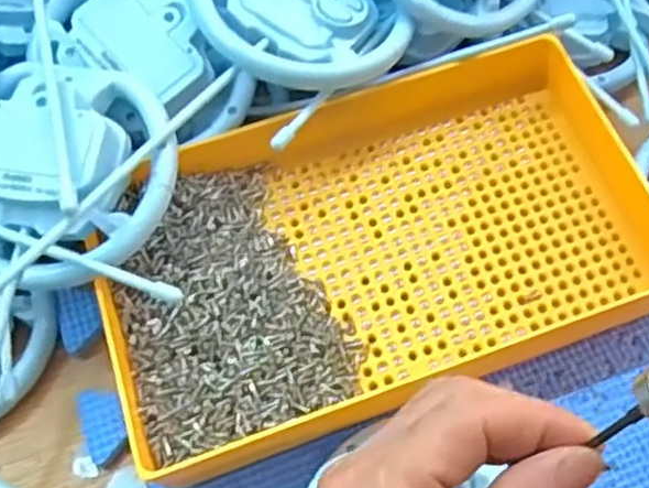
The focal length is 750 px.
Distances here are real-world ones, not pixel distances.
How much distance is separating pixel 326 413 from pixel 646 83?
23.7 cm

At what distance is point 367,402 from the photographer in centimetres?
31.7

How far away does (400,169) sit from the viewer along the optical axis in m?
0.378

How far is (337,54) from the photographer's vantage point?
0.350m

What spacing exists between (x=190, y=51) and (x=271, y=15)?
41mm

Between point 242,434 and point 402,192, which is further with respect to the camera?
point 402,192

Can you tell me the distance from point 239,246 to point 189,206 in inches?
1.20

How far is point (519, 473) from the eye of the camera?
20.2 cm

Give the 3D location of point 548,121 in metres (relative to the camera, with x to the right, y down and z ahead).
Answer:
(0.117, -0.063, 0.384)

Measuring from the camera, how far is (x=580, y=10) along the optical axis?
0.405m

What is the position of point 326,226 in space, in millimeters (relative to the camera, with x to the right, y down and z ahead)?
(2, -8, 365)

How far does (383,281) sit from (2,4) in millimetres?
225

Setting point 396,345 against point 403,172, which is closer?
point 396,345

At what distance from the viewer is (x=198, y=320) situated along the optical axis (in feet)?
1.081

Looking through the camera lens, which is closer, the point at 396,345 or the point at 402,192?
the point at 396,345

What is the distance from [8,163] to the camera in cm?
32.3

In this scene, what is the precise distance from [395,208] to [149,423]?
0.491 feet

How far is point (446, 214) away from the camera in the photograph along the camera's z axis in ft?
1.187

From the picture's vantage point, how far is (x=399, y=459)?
0.196 m

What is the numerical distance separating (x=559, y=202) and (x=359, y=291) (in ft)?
0.355

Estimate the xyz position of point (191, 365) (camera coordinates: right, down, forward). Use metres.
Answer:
(-0.054, 0.051, 0.320)
